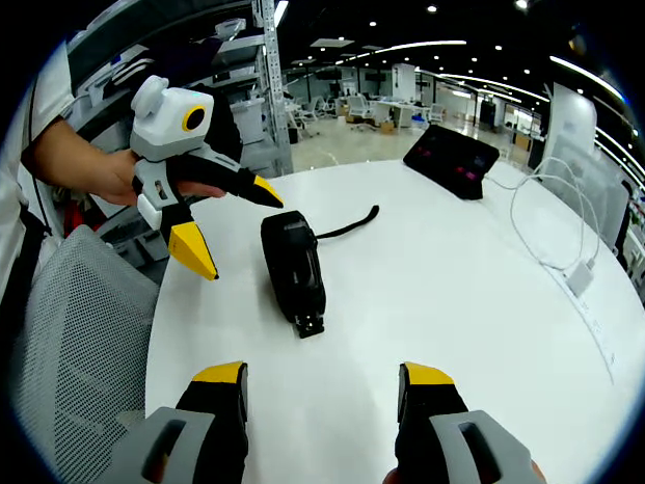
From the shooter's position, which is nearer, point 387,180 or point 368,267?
point 368,267

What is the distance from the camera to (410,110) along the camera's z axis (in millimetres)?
3375

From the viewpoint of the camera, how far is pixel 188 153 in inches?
7.19

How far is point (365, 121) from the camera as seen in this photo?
3.943m

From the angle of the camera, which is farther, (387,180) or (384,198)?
(387,180)

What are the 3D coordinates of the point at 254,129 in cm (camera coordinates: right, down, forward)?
(-36.3, -61.4, 104.0)

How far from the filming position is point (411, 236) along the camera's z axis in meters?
0.293

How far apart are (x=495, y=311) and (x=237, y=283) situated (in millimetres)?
312

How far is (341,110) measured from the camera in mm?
4551

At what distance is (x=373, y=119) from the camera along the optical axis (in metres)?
3.754

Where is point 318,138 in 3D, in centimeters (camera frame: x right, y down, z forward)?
(-7.2, -175.0, 342.9)

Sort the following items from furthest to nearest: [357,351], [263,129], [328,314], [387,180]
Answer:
[263,129]
[387,180]
[328,314]
[357,351]

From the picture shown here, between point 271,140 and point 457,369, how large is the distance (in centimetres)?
122.8

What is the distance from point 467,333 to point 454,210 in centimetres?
24.3

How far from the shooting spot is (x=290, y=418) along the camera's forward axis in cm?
13.3

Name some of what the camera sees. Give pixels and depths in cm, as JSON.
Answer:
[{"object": "tape measure", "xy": [292, 265], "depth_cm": 18.1}]

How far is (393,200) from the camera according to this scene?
1.219 ft

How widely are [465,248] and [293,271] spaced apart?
0.797ft
